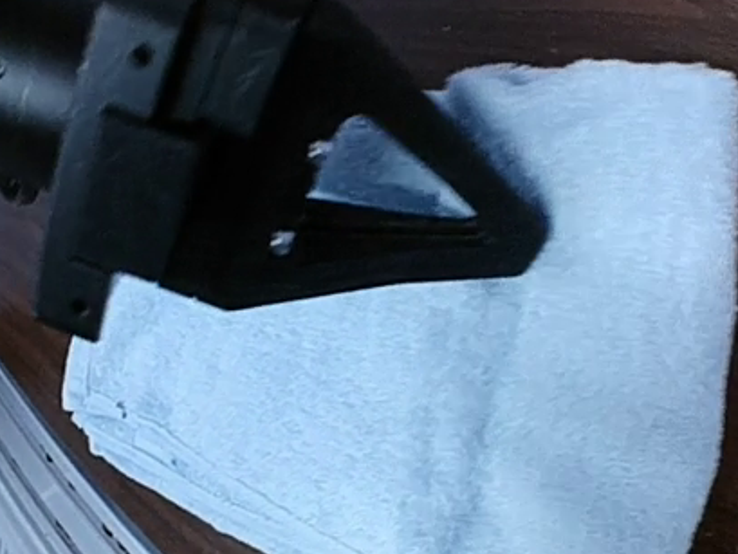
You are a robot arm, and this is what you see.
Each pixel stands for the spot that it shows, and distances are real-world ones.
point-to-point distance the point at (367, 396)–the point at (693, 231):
11 centimetres
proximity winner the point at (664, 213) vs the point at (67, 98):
the point at (67, 98)
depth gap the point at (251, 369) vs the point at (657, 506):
8 centimetres
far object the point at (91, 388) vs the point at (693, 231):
the point at (91, 388)
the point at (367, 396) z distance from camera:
18 centimetres
